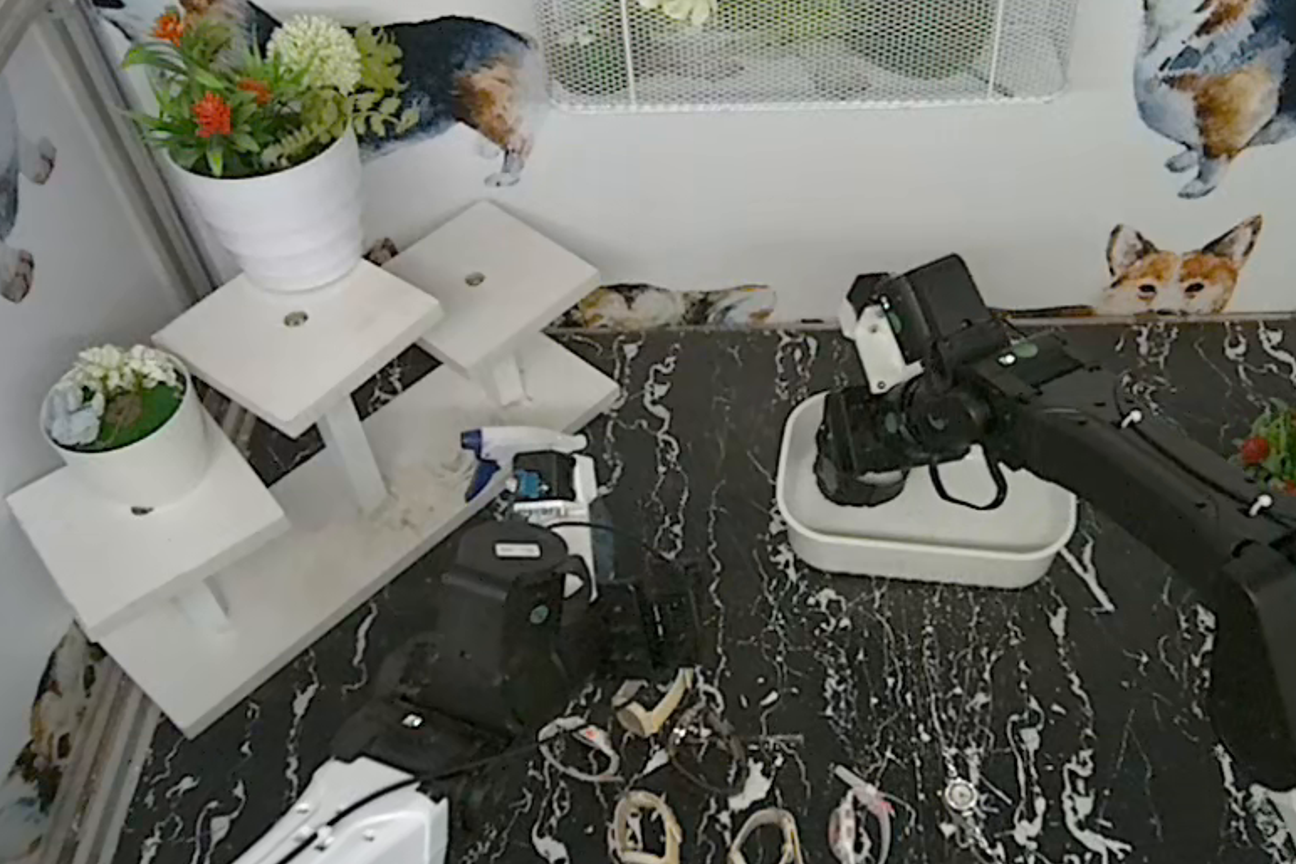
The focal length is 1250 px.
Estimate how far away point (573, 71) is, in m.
0.904
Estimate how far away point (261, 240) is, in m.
0.932
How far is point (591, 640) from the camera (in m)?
0.742
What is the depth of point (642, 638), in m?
0.758
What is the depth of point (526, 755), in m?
0.653
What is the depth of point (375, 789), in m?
0.577
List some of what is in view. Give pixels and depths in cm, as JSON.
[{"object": "large white pot red flowers", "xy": [262, 138], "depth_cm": 86.1}, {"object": "white tiered plant stand", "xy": [365, 396], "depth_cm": 119.2}, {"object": "small white pot white flowers", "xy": [126, 421], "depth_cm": 85.9}]
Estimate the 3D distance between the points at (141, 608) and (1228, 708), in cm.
70.4
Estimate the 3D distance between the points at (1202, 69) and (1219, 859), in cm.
64.8
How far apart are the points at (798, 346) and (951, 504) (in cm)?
38.6
